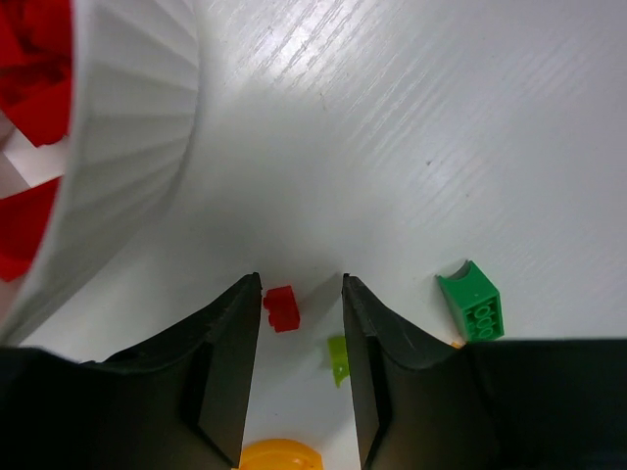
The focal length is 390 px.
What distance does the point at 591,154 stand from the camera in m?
0.149

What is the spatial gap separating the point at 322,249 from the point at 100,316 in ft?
0.298

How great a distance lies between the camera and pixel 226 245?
0.145m

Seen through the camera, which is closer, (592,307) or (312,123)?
(312,123)

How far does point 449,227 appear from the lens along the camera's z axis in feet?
0.499

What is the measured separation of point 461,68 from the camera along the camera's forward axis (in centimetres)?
13.4

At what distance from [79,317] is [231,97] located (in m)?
0.103

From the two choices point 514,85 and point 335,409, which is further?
point 335,409

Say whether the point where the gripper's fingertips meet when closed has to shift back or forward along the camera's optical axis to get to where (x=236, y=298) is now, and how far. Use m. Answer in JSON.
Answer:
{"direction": "back", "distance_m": 0.034}

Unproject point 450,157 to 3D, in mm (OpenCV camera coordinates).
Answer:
(50, -29, 144)

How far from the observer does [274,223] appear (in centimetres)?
14.5

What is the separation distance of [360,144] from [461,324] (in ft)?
0.268

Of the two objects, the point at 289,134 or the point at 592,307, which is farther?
the point at 592,307

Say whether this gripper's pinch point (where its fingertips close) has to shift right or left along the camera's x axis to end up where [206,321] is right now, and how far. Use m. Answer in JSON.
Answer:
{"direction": "left", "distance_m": 0.021}

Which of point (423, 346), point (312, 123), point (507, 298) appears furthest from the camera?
point (507, 298)

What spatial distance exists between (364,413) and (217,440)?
0.033 meters

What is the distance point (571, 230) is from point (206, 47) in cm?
15.7

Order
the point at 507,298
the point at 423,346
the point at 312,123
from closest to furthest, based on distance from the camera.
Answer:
the point at 423,346
the point at 312,123
the point at 507,298

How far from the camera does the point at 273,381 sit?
16.5cm

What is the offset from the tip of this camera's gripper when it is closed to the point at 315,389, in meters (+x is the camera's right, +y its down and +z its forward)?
(0.006, 0.049, 0.019)

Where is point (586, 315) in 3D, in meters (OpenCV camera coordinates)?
(0.121, 0.036, 0.171)

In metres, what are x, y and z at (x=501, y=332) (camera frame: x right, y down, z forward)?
(0.076, 0.040, 0.158)

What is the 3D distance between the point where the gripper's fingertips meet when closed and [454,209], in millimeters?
67

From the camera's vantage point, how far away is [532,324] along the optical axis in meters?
0.169

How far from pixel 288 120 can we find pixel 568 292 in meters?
0.140

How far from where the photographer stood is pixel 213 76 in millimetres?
128

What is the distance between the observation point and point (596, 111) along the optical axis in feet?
0.471
